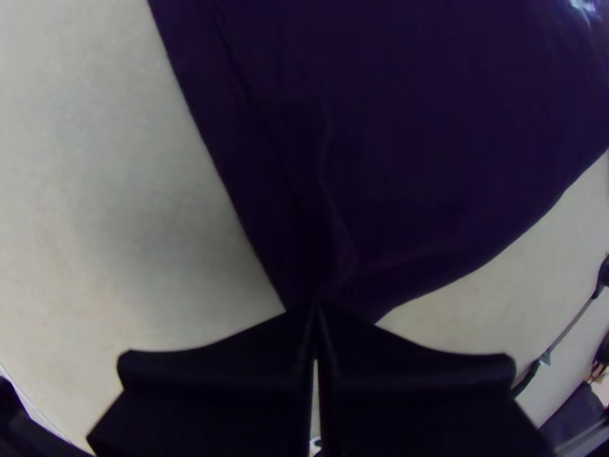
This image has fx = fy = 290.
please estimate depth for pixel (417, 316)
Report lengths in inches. 6.0 inches
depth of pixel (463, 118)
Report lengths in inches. 5.3 inches
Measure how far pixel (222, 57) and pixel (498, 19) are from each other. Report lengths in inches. 6.9 inches
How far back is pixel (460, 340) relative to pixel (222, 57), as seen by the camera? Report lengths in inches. 2.7 inches
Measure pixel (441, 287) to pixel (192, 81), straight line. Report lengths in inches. 6.5 inches
